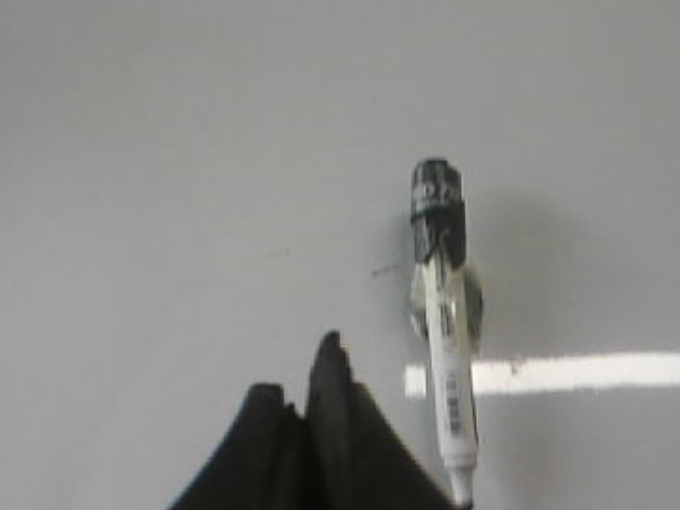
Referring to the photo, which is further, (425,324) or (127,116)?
(127,116)

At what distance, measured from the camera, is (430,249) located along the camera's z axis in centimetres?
35.1

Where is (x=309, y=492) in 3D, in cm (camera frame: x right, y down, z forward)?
(-0.4, 2.8, 10.8)

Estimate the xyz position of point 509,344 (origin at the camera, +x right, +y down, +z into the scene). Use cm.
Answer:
(6.8, 3.6, 37.5)

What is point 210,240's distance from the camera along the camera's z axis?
0.386 m

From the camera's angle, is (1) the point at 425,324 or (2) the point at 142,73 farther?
(2) the point at 142,73

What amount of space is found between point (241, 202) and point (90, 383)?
0.098 m

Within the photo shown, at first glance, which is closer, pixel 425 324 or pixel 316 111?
pixel 425 324

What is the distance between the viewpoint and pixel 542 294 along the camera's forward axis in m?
0.378

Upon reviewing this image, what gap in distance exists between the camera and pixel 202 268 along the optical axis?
0.384 m

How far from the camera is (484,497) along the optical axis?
36.2 centimetres

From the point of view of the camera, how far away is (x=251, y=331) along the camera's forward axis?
1.239ft

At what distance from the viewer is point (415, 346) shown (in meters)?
0.375

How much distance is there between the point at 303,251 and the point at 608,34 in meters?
0.163

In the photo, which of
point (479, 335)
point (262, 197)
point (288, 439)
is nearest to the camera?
point (288, 439)

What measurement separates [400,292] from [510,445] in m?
0.074

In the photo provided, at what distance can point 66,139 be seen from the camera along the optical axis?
0.397 meters

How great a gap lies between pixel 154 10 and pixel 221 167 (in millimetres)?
81

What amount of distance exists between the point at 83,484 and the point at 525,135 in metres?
0.233

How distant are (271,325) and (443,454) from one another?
0.087 meters

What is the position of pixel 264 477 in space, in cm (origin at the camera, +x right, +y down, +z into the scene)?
(-0.7, 2.2, 9.0)

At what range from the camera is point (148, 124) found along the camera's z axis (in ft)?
1.307

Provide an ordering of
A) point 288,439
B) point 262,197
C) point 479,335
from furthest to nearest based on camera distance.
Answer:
point 262,197 → point 479,335 → point 288,439
